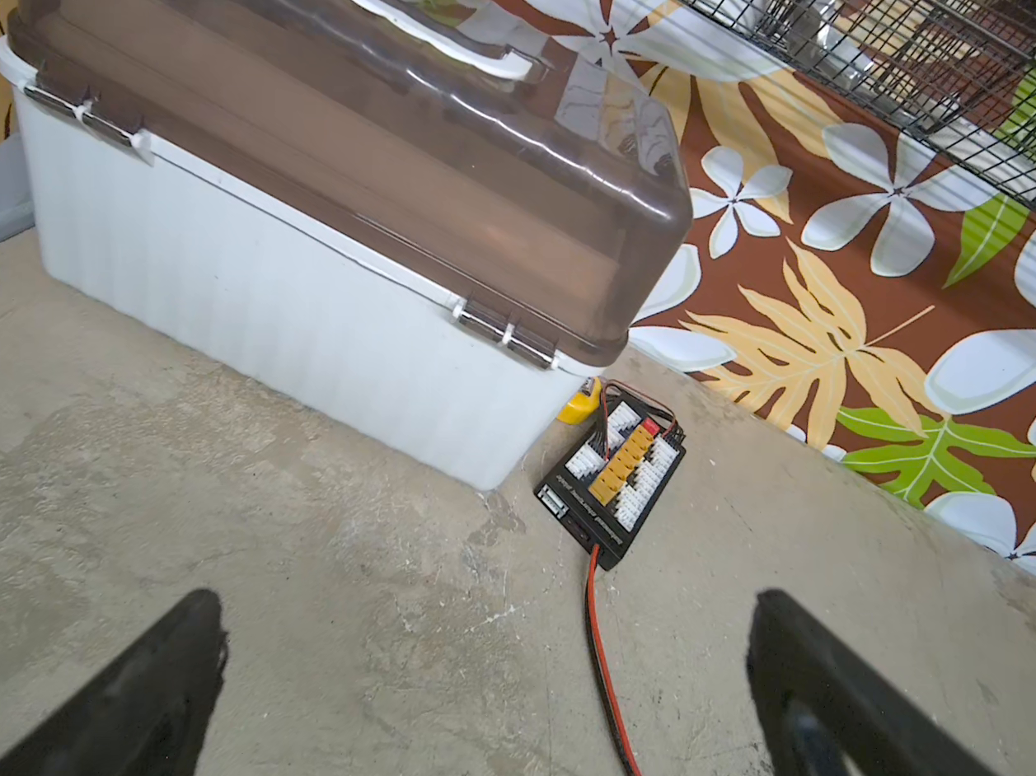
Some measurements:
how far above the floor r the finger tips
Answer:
To bring its tips level with the floor, the hand must descend 20.1 cm.
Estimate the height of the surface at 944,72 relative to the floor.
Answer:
Relative to the floor, the height of the surface at 944,72 is 30.8 cm.
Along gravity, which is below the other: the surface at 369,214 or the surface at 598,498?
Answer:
The one that's lower is the surface at 598,498.
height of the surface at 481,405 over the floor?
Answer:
Measured up from the floor, the surface at 481,405 is at 7.8 cm.
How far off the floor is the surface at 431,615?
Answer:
Measured up from the floor, the surface at 431,615 is at 0.0 cm.
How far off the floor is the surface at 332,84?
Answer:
Measured up from the floor, the surface at 332,84 is at 19.3 cm.
